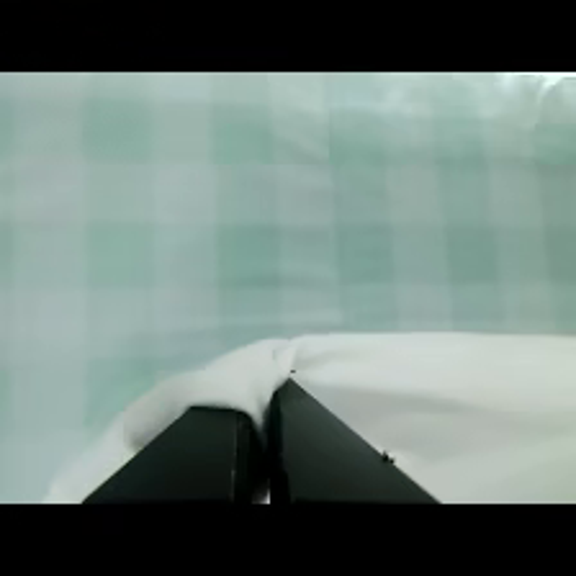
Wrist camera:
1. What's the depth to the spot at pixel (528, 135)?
About 0.43 m.
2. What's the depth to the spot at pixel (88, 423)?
About 0.34 m.
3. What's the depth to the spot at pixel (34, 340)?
About 0.34 m.
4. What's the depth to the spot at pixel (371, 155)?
About 0.40 m.
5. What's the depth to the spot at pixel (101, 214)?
About 0.36 m.
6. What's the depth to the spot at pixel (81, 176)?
About 0.36 m.
